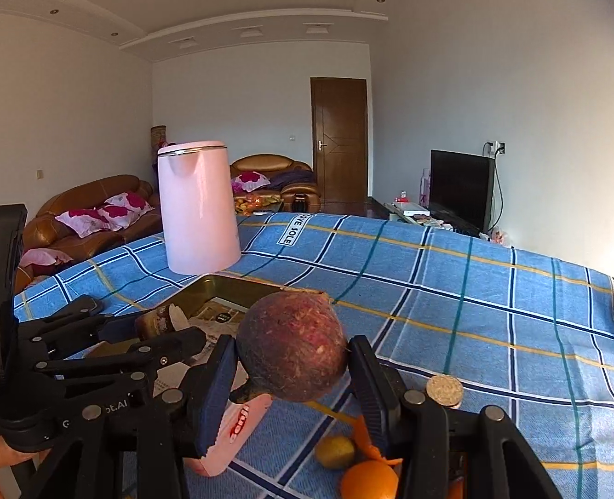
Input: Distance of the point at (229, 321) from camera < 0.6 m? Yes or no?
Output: yes
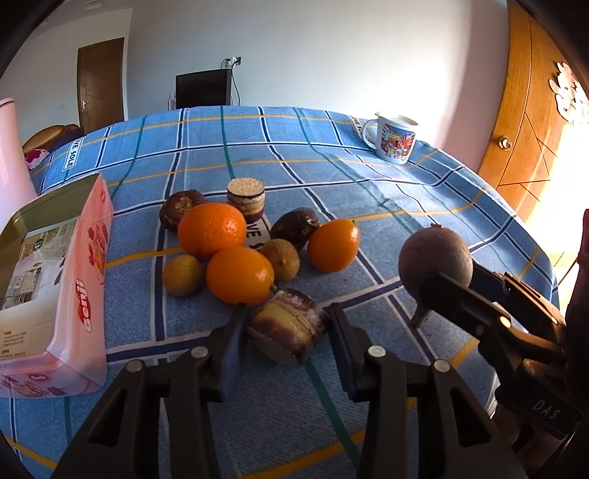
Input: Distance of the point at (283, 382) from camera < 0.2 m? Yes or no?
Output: yes
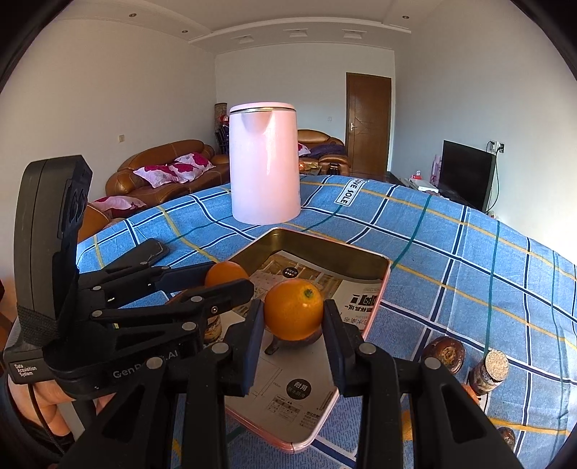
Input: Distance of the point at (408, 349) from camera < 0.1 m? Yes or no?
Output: no
